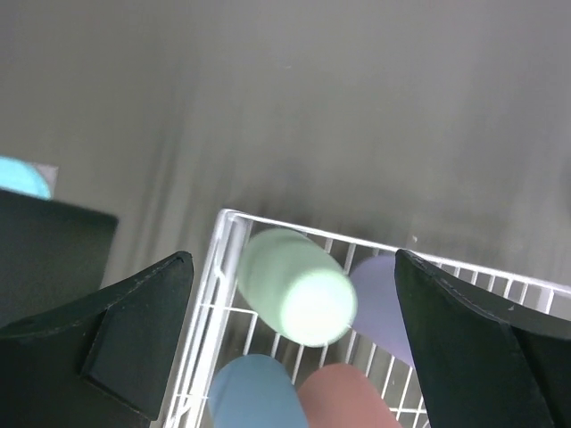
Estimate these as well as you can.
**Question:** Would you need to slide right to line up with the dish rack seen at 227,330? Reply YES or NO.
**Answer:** NO

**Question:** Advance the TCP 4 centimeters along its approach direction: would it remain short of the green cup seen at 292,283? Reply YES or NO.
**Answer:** NO

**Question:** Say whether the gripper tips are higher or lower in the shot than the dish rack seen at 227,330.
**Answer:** higher

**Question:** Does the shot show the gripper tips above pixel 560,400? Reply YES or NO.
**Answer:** YES

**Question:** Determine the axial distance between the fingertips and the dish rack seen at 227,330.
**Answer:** 5.8 centimeters

